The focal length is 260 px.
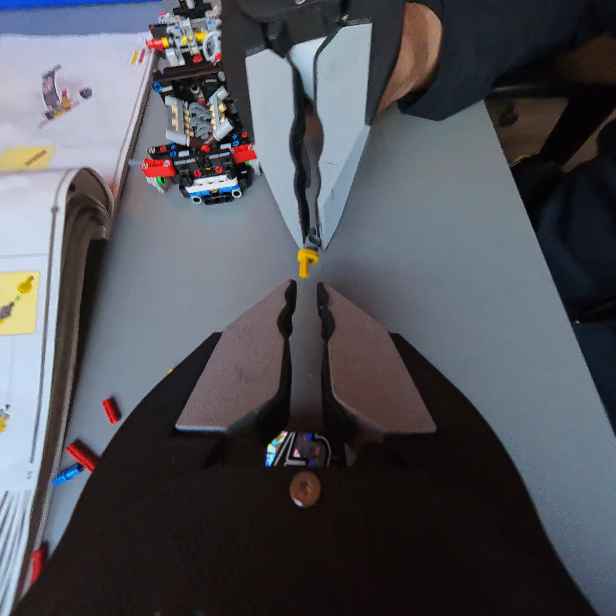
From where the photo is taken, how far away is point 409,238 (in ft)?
0.638

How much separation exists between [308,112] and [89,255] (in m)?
0.195

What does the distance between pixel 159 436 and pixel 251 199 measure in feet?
0.631

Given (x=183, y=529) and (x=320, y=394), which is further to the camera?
(x=320, y=394)

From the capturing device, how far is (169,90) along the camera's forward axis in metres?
0.189

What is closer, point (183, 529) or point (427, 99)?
point (183, 529)

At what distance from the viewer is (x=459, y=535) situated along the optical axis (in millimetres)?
44

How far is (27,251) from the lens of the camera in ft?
0.524

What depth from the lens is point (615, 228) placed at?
0.176 m

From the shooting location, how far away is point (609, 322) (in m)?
0.162

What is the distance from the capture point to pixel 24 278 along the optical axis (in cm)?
15.8

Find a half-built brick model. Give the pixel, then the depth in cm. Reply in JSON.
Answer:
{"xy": [203, 166], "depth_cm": 18.9}

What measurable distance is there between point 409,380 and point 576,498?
0.486 ft

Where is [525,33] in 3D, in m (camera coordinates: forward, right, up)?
(0.212, 0.178, 0.225)

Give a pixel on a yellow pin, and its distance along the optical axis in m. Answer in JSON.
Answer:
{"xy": [306, 261], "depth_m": 0.140}

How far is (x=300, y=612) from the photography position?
3.7cm

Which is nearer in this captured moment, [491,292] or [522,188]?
[491,292]

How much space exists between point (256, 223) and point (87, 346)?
145 mm

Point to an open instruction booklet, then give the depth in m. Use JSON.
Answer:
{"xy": [66, 110], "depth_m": 0.251}

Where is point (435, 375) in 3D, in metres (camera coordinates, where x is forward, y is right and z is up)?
(0.078, 0.039, -0.021)
